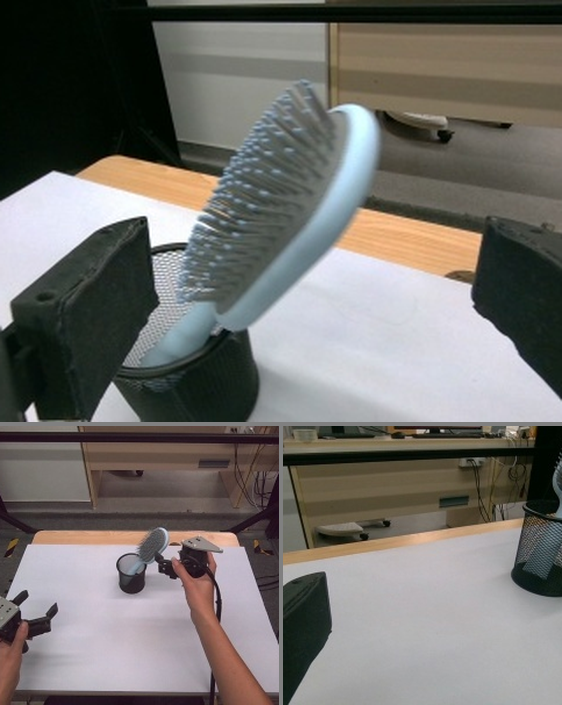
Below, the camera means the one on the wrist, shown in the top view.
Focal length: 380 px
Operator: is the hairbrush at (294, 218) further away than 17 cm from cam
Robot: No
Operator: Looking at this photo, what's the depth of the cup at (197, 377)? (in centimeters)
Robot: 18.7 cm or so.
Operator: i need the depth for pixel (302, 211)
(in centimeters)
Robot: The camera is 13.0 cm from pixel (302, 211).
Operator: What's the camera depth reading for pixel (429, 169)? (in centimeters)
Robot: Estimated at 160.8 cm.
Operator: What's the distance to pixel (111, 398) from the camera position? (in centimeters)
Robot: About 26.4 cm from the camera.
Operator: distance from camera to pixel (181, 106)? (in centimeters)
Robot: Estimated at 167.9 cm.
